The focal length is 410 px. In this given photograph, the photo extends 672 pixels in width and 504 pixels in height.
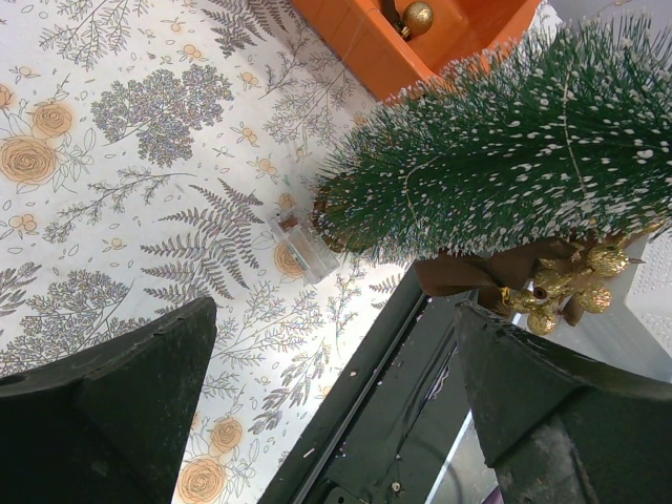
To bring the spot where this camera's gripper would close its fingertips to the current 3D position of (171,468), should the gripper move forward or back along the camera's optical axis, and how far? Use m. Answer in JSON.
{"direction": "back", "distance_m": 0.038}

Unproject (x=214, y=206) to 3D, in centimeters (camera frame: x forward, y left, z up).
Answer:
(38.9, 11.7, 4.7)

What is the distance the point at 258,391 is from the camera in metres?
0.381

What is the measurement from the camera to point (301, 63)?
0.453 m

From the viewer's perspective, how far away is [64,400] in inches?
2.66

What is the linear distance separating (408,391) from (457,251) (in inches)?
11.80

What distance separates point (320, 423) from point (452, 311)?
7.96 inches

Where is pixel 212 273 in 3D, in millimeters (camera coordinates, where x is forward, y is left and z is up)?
(379, 116, -16)

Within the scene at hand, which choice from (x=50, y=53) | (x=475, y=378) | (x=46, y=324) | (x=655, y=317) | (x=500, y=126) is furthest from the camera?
(x=655, y=317)

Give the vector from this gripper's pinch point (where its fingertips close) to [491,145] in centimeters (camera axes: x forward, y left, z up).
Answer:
(0.6, -6.1, 6.1)

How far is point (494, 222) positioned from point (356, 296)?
0.281 metres

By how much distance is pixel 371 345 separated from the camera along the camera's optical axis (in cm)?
44.4

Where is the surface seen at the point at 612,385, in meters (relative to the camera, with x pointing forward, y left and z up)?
(0.073, -0.049, -0.023)

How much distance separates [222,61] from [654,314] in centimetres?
73.9

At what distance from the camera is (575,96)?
0.439 ft

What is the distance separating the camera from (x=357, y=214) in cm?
27.9

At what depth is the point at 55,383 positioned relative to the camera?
0.070m

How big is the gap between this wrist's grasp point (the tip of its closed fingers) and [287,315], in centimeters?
26.2

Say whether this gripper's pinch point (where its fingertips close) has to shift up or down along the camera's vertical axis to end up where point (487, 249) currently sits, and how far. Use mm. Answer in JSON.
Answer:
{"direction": "up", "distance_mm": 22}

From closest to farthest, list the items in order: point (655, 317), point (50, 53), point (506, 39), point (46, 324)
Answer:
point (46, 324), point (50, 53), point (506, 39), point (655, 317)

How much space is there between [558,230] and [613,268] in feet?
0.135

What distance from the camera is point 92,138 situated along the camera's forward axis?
13.84 inches

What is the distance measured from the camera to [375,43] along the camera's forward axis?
0.400 meters

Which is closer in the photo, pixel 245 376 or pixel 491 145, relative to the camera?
pixel 491 145

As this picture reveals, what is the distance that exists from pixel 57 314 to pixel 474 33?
0.577 meters

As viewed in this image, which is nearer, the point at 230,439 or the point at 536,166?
the point at 536,166
